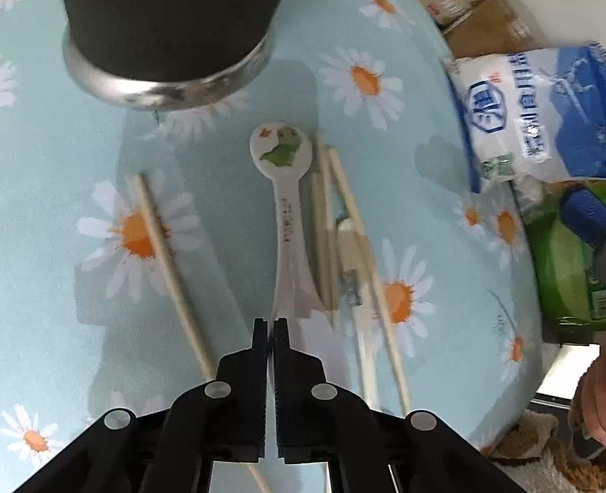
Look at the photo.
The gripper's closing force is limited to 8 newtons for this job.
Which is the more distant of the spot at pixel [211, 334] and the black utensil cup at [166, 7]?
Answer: the spot at pixel [211, 334]
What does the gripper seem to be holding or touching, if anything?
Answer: Possibly the white spoon's handle; contact isn't clear
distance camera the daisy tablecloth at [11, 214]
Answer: about 97 mm
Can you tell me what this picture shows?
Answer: A black gripper reaches over a light blue, flower-patterned tablecloth with a white spoon, several thin sticks, a dark container and some packets on it.
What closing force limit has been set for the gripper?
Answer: The closing force limit is 8 newtons.
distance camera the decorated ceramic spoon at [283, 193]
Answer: about 146 mm
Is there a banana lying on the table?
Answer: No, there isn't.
